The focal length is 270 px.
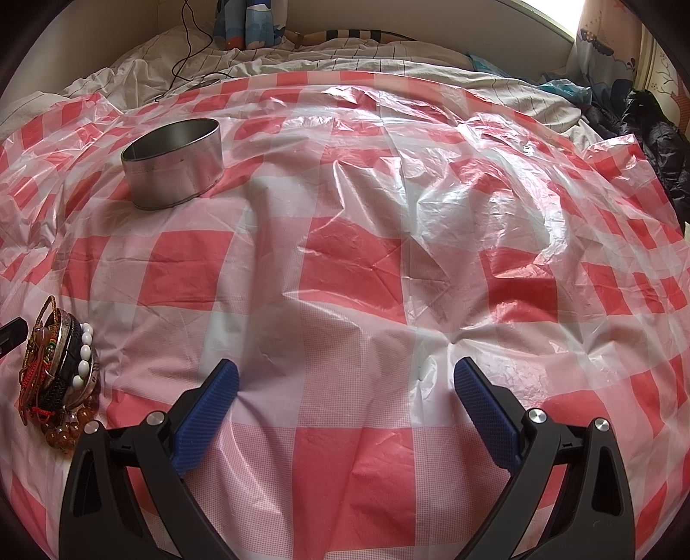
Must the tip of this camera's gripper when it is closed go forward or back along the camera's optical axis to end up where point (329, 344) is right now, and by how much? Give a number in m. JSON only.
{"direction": "back", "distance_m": 0.025}

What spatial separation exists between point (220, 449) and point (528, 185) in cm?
30.2

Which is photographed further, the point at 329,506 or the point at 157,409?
the point at 157,409

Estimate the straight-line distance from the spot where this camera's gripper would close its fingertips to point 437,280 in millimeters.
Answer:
69

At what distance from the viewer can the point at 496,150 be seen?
0.255m

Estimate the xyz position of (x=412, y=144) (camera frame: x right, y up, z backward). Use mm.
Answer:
(64, 144, -230)

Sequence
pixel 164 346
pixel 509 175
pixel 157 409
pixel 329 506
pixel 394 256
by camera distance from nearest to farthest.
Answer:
pixel 329 506, pixel 157 409, pixel 164 346, pixel 394 256, pixel 509 175

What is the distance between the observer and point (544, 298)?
138mm

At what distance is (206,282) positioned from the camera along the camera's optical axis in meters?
0.134

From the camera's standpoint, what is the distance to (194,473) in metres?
0.069

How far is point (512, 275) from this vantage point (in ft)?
0.478

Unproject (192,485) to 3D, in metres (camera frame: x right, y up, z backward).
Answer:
(-0.058, -0.073, -0.066)

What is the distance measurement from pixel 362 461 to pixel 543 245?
0.187m

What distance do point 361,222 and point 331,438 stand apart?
0.374ft

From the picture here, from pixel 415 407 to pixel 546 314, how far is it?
0.109 metres

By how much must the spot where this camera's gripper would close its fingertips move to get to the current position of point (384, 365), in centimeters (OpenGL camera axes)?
(1.4, 0.5, 2.3)

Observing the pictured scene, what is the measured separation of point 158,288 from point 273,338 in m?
0.085

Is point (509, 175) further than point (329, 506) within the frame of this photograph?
Yes

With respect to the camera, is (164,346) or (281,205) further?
(281,205)

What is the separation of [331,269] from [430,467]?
100mm

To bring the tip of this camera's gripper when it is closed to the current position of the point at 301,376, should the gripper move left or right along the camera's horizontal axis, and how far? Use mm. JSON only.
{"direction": "left", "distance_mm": 19}

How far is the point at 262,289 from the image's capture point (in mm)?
127

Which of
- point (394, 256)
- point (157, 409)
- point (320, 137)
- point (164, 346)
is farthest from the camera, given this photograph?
point (320, 137)

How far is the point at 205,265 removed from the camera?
0.139 m

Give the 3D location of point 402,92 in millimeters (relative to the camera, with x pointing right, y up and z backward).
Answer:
(91, 321, -340)

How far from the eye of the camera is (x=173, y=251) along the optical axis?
142 millimetres

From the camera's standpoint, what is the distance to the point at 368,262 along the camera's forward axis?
0.461 feet
